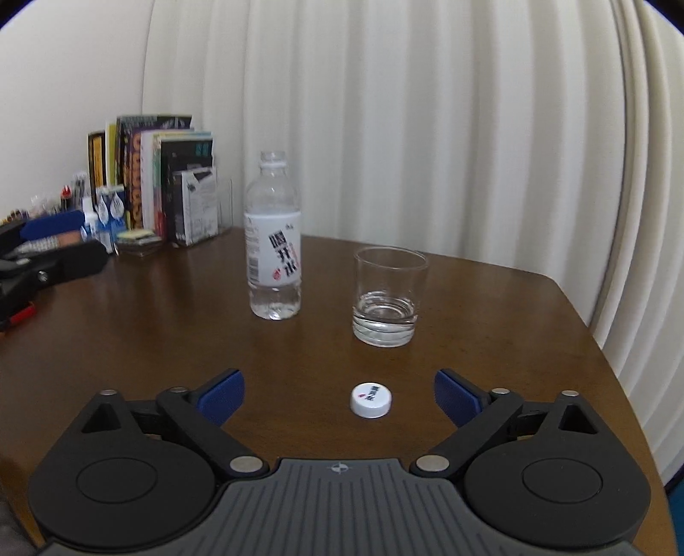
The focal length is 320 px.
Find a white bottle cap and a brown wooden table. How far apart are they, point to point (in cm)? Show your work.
White bottle cap: pixel (370, 400), depth ~ 22.5 cm
Brown wooden table: pixel (513, 342), depth ~ 32.2 cm
Offset across the image ~ 17.4 cm
Depth offset = 32.2 - 22.5 = 9.7 cm
Distance = sqrt(offset across the image**2 + depth offset**2) = sqrt(17.4**2 + 9.7**2) = 19.9 cm
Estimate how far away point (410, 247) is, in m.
0.68
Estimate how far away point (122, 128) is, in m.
0.50
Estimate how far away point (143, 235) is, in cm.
55.6
